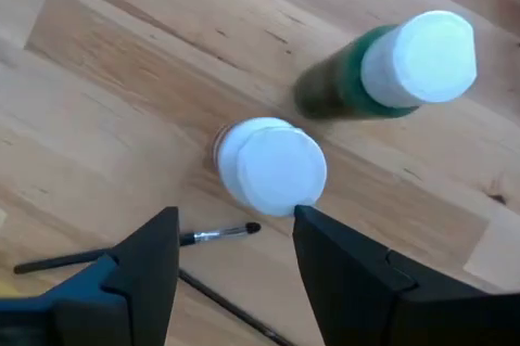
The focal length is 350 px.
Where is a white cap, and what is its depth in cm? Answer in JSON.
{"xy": [420, 60], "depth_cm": 10.3}
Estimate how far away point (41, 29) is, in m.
0.198
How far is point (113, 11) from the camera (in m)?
0.198
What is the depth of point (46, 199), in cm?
20.5
